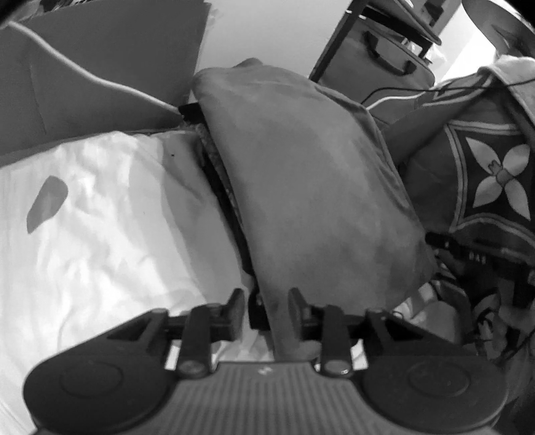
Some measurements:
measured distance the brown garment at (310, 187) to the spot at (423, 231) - 0.198 metres
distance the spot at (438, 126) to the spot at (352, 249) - 0.249 metres
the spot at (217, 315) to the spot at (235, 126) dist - 0.160 metres
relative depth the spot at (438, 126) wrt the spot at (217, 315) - 0.163 metres
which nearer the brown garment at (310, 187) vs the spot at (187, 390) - the spot at (187, 390)
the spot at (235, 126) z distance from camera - 0.194 metres
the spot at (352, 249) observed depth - 0.197 metres
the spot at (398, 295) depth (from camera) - 0.227 metres
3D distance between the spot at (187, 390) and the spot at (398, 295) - 0.240 metres
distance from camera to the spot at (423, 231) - 0.283 metres
